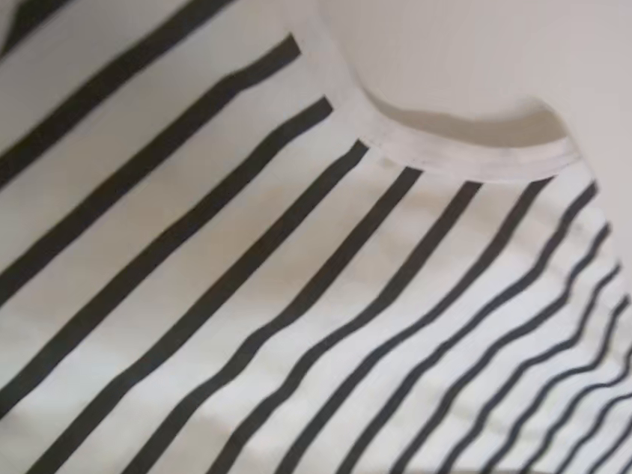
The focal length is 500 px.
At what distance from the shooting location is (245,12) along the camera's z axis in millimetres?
153

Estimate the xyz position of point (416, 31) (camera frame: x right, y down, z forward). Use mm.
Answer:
(34, -61, 172)

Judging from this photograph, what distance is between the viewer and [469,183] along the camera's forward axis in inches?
7.12

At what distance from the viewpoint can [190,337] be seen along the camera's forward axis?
0.147 m

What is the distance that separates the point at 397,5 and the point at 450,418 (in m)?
0.135

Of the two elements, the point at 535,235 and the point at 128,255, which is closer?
the point at 128,255

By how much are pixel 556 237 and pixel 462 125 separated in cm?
6.2

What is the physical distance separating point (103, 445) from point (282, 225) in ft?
0.251

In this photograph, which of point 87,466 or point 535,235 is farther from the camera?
point 535,235

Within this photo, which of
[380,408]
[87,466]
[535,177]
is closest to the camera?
[87,466]

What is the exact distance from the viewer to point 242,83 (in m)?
0.153

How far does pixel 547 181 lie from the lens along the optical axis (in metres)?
0.194

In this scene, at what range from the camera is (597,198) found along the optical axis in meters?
0.204

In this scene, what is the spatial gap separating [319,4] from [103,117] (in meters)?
0.069

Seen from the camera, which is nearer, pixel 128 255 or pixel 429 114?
pixel 128 255

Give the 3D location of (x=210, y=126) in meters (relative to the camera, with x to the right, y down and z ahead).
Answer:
(-0.028, -0.027, 0.149)

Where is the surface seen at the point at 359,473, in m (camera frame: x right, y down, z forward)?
(0.016, 0.078, 0.167)

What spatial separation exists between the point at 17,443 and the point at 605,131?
9.00 inches

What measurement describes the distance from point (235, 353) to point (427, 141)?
91 mm

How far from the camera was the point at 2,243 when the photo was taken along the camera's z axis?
0.133 m

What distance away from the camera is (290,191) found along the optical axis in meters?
0.158

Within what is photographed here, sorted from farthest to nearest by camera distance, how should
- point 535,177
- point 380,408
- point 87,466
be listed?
point 535,177 → point 380,408 → point 87,466

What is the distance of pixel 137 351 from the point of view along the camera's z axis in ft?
0.468
